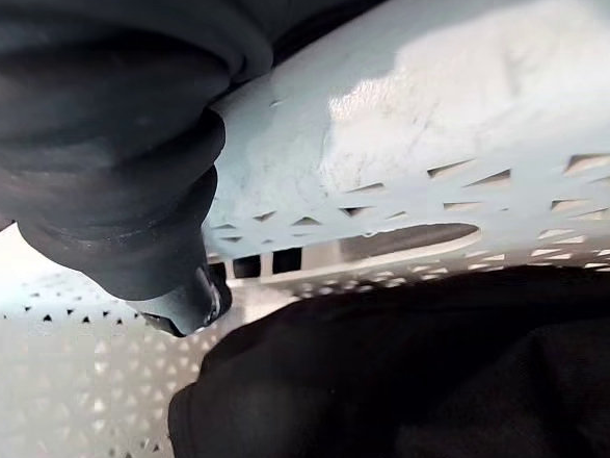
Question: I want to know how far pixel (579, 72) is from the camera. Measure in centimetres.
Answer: About 5.0 centimetres.

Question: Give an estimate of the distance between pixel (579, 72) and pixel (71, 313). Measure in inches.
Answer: They're about 8.6 inches apart.

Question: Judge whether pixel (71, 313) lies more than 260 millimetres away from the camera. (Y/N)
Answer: N

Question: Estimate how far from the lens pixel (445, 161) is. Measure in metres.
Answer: 0.065 metres, roughly.

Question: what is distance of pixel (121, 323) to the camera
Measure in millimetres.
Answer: Maybe 177 millimetres.

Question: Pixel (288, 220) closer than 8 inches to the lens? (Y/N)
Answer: Y

